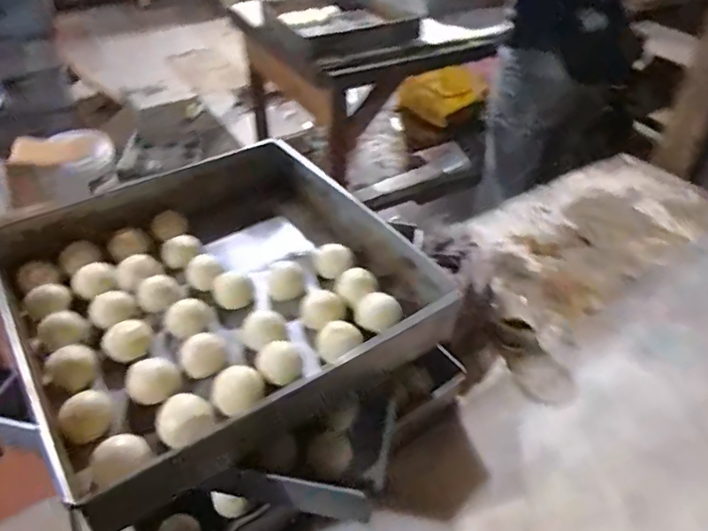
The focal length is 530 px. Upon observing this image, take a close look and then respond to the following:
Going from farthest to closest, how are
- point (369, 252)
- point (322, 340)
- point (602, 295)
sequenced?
1. point (602, 295)
2. point (369, 252)
3. point (322, 340)

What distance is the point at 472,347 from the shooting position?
810mm

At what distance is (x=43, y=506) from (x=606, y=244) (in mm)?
1724

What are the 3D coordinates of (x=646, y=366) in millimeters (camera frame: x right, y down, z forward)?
(440, 151, 812)

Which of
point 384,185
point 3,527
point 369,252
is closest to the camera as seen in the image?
point 369,252

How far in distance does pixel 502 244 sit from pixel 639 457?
0.444 metres

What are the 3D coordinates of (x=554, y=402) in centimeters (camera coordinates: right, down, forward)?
(27.3, 18.6, 73.3)

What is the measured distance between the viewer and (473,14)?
2.081m

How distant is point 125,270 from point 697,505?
2.476 feet

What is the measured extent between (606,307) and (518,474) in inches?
14.38

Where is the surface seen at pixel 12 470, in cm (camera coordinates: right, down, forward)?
(-104.9, 63.0, 164.0)

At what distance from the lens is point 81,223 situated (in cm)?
72.6

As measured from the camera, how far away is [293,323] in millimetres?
641

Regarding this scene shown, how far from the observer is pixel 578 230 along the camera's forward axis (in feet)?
3.518

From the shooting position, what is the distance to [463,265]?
0.844 meters

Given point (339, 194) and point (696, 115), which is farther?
point (696, 115)

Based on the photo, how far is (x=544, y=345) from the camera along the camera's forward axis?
829 mm

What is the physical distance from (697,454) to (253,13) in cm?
196.0

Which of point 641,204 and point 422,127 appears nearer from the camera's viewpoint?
point 641,204

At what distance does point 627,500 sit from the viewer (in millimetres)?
650

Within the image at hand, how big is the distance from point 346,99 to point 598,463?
1363 millimetres

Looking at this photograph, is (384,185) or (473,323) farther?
(384,185)

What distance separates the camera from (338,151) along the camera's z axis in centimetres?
196.3
